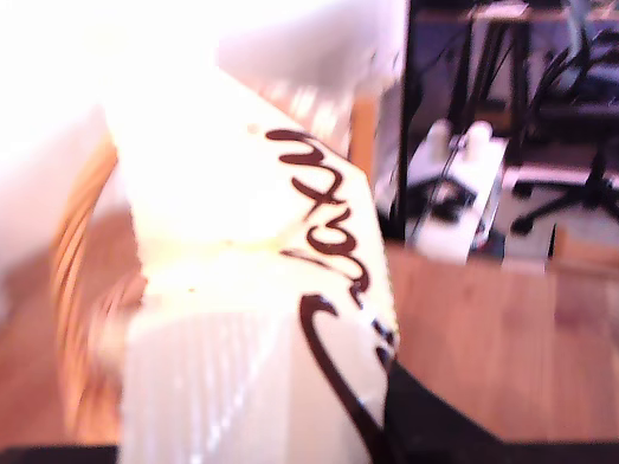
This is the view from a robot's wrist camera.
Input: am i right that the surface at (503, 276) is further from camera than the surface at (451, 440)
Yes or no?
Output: Yes.
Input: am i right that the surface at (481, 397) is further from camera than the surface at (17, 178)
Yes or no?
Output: No.
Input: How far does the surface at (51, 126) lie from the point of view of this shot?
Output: 65.0 cm.
